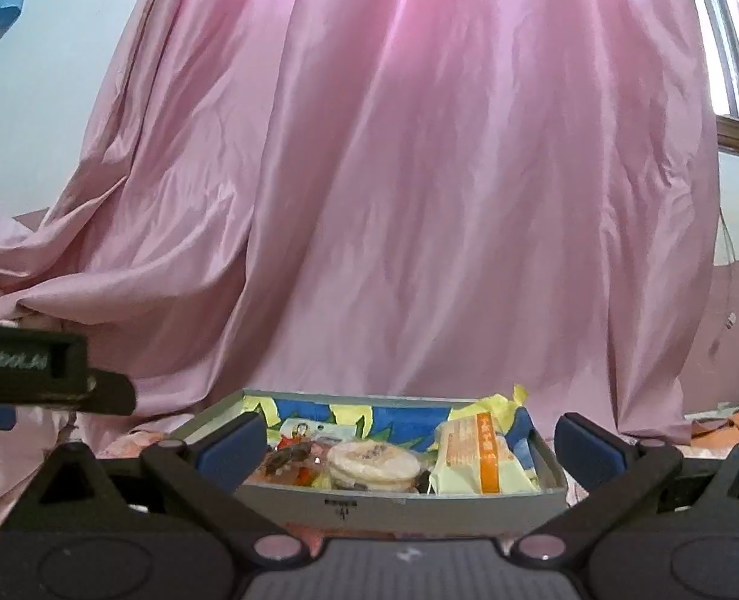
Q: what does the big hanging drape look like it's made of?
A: Shiny, satin-like fabric
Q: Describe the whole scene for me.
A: A dark gripper's two fingers are open on either side of a shallow box holding several packaged items, including a round pale one and a yellowish packet. A big pink curtain hangs behind it, with part of a window at the upper right.
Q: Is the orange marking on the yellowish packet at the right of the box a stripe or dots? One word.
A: Stripe
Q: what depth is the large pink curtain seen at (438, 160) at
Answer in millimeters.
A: Looks like 594 millimeters.
